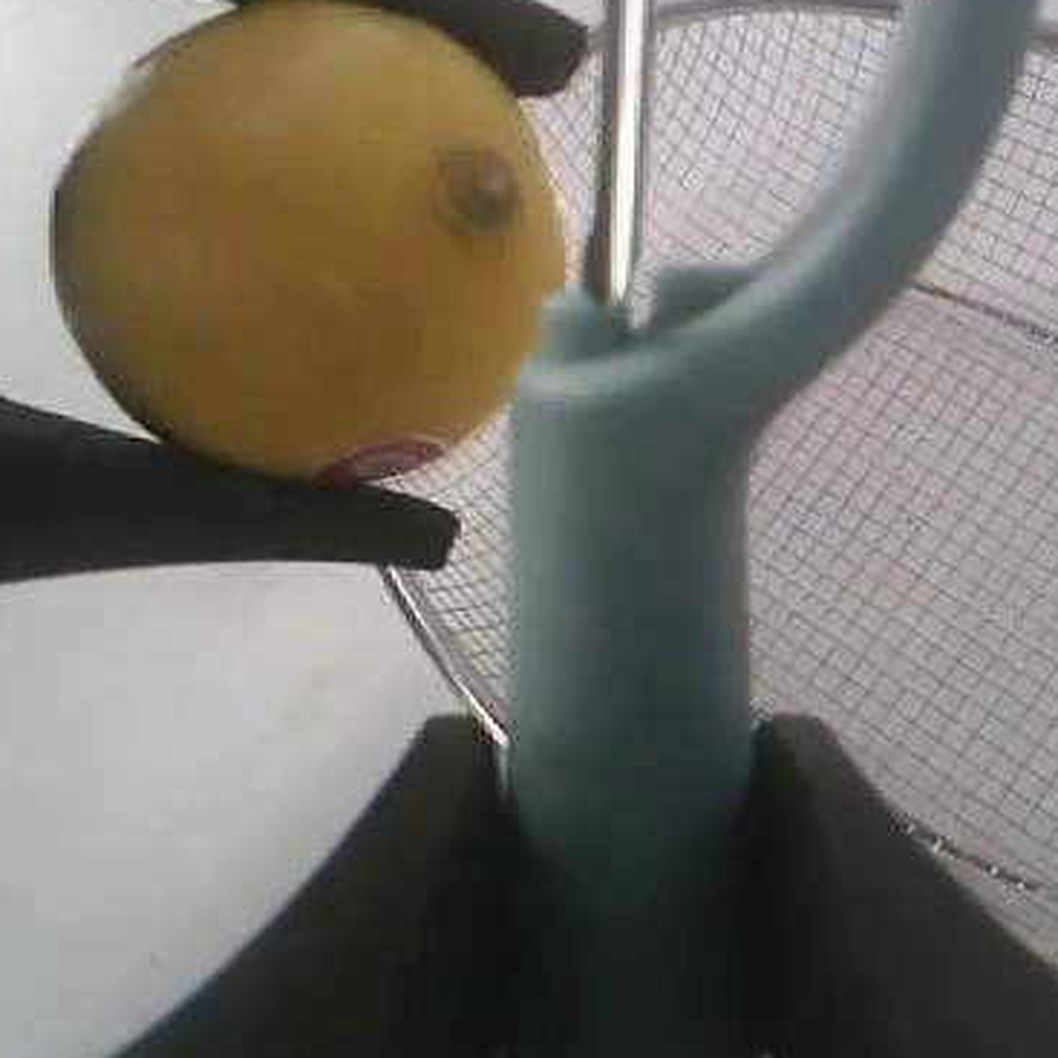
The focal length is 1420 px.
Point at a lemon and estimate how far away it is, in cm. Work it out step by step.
Location: (312, 240)
Opposite edges: (207, 453), (410, 20)
Apparent span = √((410 - 207)² + (453 - 20)²) = 478 px
Physical span ≈ 5.1 cm
Distance = focal length × physical span / apparent span = 1420 × 5.1 / 478 = 15.2 cm
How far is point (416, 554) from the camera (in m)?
0.176
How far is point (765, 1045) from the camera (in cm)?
11.0
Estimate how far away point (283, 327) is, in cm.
14.2
